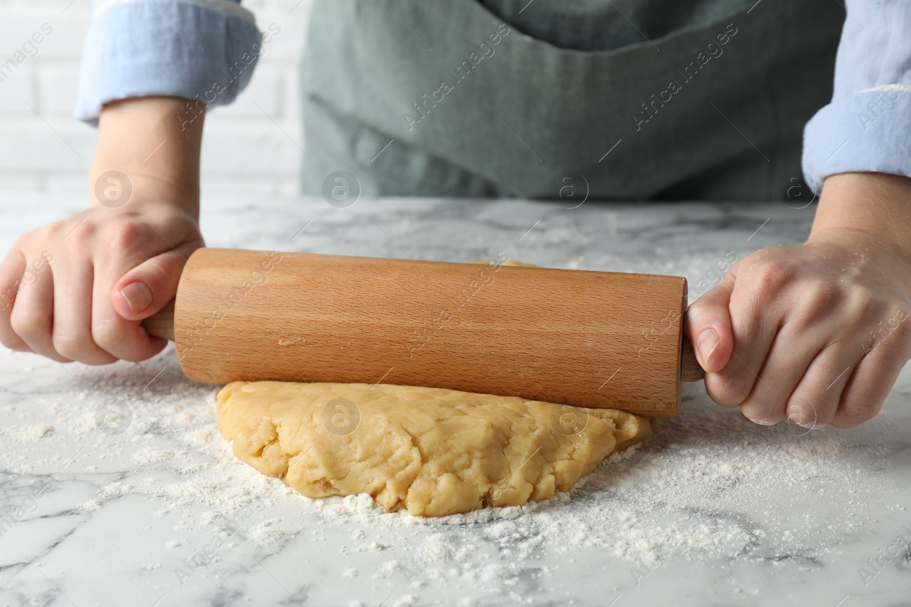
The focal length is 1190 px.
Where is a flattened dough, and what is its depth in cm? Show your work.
Pixel: (418, 443)
Opposite edges: (221, 432), (648, 436)
Apparent span = √((648 − 221)² + (436 − 432)²) = 427 px
Physical span ≈ 18.8 cm
Depth = focal length × physical span / apparent span = 1190 × 18.8 / 427 = 52.4 cm
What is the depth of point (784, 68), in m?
0.788
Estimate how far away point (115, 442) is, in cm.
55.6
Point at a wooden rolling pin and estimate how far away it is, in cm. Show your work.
Pixel: (434, 326)
Opposite edges: (151, 317), (689, 349)
Apparent span = √((689 − 151)² + (349 − 317)²) = 539 px
Physical span ≈ 25.1 cm
Depth = focal length × physical span / apparent span = 1190 × 25.1 / 539 = 55.4 cm
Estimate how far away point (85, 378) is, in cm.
62.2
